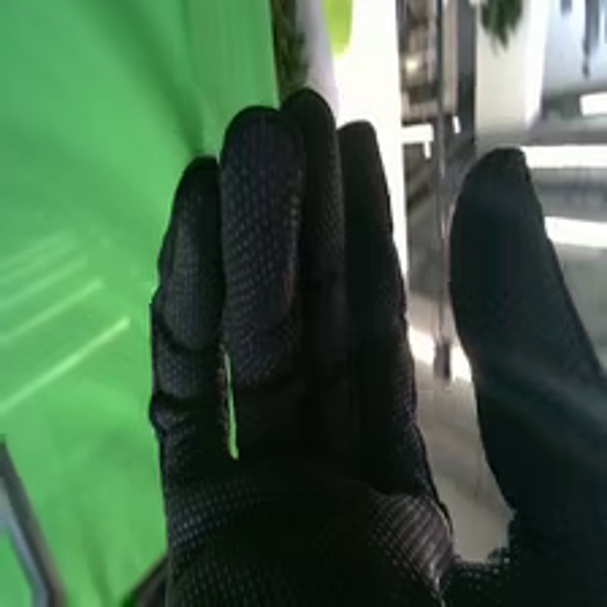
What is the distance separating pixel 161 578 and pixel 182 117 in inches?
41.73

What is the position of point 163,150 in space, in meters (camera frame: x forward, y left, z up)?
(1.045, 0.489, 0.292)

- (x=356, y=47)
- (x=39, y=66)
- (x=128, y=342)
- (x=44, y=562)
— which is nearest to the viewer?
(x=44, y=562)

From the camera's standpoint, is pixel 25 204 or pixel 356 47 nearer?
pixel 25 204

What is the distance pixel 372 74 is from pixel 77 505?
238.1cm

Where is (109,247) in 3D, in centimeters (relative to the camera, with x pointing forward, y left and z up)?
(100.6, 65.2, 10.0)

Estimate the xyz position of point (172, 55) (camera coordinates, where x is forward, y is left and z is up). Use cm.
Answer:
(102.1, 45.2, 46.5)

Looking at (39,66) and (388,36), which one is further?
(388,36)

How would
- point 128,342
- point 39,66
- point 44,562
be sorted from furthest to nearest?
point 128,342, point 39,66, point 44,562

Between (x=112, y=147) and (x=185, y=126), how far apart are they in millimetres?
230

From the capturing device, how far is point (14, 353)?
91.0 cm

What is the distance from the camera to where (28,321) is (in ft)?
3.02

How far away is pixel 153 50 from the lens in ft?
3.25

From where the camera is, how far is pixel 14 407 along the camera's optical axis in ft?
3.04

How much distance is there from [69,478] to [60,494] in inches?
1.37

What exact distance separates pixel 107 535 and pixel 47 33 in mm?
949

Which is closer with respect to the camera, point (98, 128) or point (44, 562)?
point (44, 562)

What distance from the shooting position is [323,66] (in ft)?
7.67

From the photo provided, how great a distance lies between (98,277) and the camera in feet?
3.29

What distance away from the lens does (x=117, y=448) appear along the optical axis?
110.6 cm

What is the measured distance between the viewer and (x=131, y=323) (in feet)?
3.52

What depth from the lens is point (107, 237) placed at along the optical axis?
1.00 metres

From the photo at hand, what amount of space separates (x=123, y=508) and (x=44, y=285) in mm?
523
